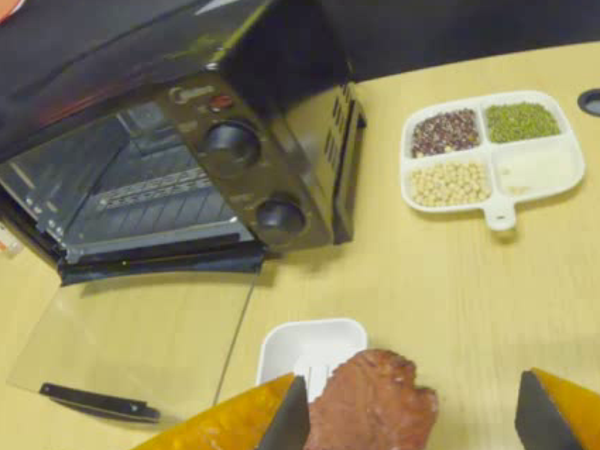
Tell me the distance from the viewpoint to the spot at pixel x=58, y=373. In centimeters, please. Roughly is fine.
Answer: 41
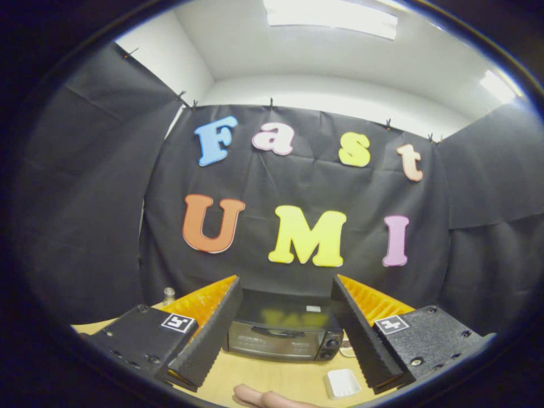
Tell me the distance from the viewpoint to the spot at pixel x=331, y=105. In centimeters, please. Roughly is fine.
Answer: 111
